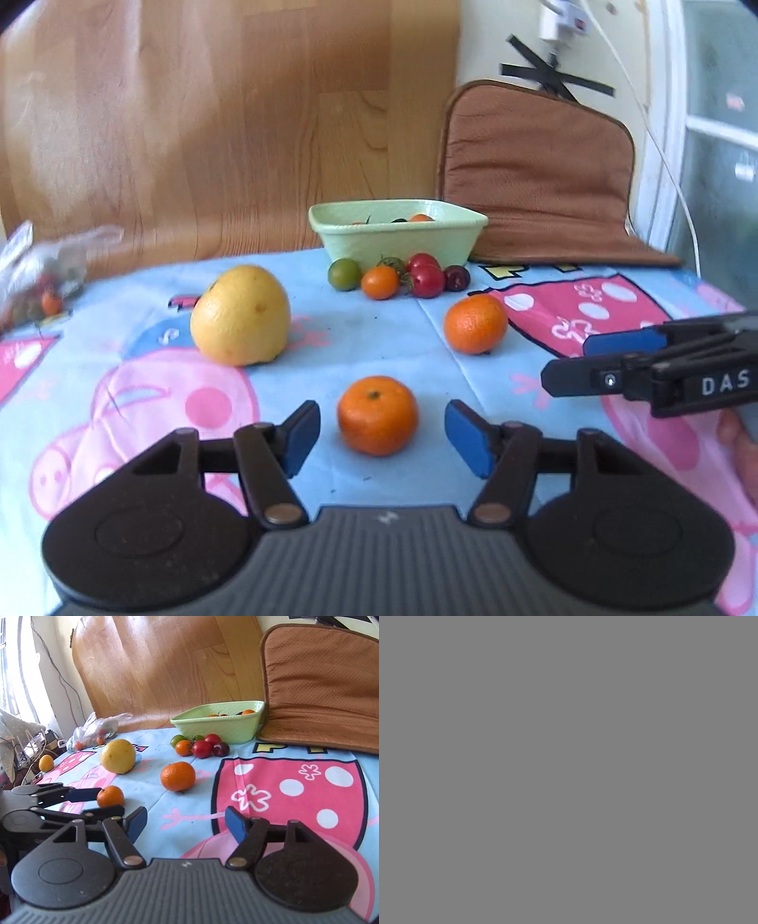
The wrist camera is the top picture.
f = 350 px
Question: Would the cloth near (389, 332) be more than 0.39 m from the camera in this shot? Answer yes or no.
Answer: No.

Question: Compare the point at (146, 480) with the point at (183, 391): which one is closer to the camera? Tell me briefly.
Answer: The point at (146, 480), it seems.

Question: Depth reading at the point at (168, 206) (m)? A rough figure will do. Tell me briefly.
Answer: Somewhere near 0.39 m.

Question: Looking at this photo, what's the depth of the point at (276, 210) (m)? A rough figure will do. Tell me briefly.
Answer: That's 0.43 m.

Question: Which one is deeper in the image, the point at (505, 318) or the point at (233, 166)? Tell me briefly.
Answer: The point at (233, 166) is the more distant one.

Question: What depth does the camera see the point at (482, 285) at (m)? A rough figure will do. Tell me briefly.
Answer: The depth is 0.31 m.

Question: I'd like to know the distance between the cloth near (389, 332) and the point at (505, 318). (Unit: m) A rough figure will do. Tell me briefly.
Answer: Roughly 0.08 m in a straight line.

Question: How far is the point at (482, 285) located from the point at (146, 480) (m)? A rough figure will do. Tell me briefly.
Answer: I'd say 0.29 m.

